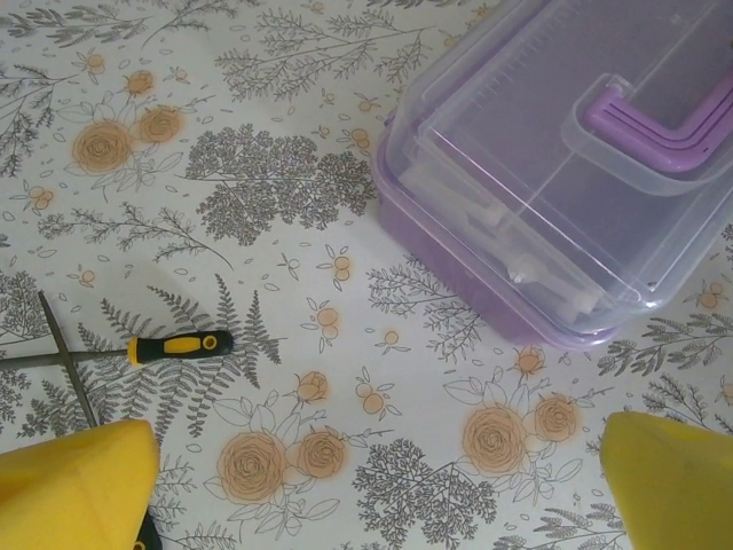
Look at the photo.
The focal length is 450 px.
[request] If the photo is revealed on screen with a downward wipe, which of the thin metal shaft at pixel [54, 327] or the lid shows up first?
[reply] the lid
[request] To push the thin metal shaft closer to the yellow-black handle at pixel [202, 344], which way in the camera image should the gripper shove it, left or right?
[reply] right
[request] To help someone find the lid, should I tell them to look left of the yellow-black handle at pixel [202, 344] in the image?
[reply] no
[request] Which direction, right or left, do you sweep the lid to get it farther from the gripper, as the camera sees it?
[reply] right
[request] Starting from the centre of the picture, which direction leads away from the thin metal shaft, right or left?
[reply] right
